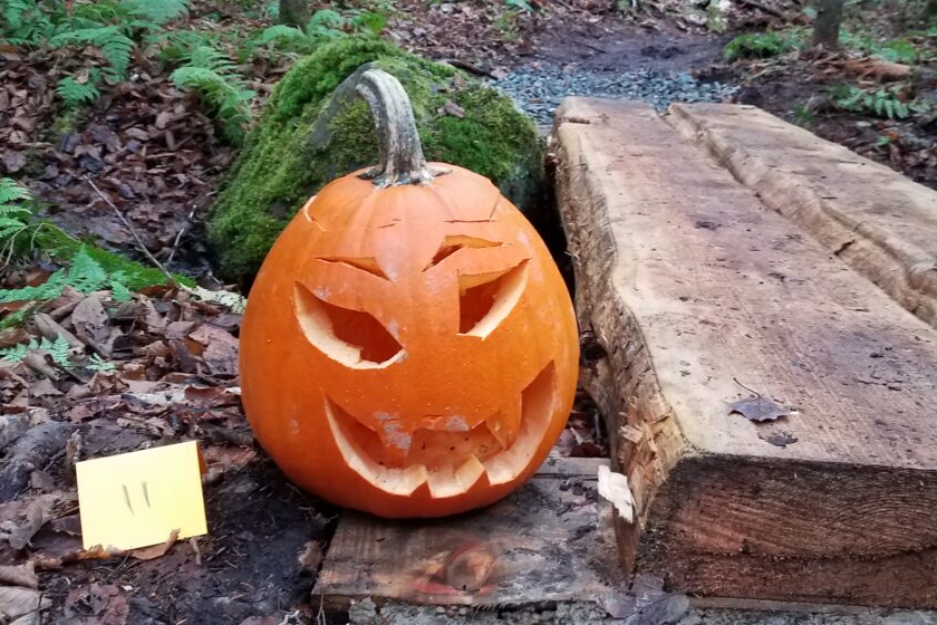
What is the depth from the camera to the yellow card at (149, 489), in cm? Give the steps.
Edge pixels: (78, 509), (202, 486)
Actual span across the view ≈ 26.9 cm
Apparent span = √((202 - 78)² + (509 - 486)²) = 126 px
Focal length ≈ 820 px
Distance from the camera = focal length · actual span / apparent span = 820 · 26.9 / 126 = 175.1 cm
